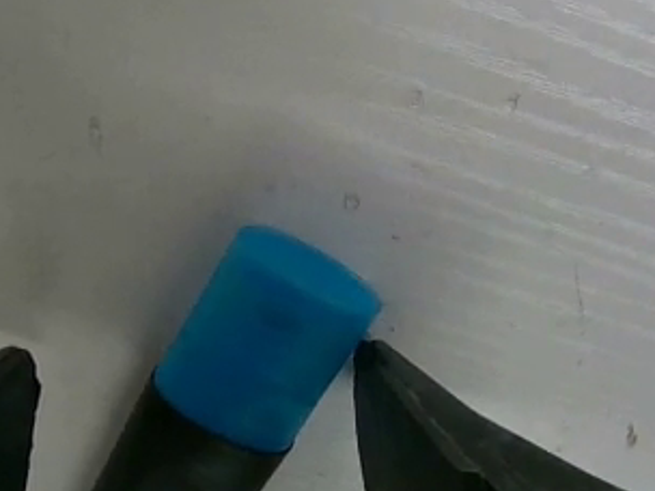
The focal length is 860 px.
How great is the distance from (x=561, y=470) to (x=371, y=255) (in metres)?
0.059

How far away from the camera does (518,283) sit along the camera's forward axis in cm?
14.6

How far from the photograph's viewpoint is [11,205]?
0.144 m

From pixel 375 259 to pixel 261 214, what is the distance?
21 millimetres

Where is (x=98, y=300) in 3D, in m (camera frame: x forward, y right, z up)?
(0.150, -0.041, -0.010)

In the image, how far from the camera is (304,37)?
131mm

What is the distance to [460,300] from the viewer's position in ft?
0.484

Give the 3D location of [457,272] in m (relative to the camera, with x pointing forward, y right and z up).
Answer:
(0.146, 0.021, -0.005)

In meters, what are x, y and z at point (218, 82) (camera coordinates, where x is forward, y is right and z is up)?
(0.134, -0.017, 0.026)

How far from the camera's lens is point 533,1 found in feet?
0.421

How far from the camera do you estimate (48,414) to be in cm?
16.1

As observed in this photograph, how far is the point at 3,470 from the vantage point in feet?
0.392

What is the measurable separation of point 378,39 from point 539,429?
0.247ft

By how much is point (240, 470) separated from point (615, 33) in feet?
0.295

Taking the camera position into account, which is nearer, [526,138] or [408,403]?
[408,403]

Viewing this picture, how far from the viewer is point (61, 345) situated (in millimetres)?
154

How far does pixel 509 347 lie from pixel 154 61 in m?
0.077

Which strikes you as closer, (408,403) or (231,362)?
(408,403)

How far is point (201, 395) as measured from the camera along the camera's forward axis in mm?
138

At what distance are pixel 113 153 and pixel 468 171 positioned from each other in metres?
0.058
